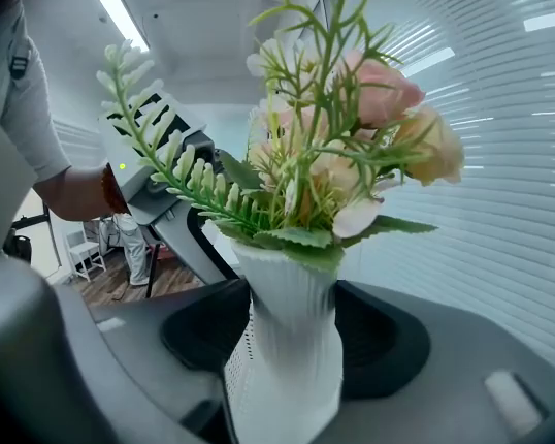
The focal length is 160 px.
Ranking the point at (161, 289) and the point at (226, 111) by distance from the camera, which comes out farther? point at (226, 111)
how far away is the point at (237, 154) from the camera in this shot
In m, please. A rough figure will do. 2.5
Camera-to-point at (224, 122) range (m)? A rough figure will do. 2.3
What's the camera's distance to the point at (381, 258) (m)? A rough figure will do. 0.5
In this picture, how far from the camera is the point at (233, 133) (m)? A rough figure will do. 2.4
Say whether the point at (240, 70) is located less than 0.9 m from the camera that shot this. No.
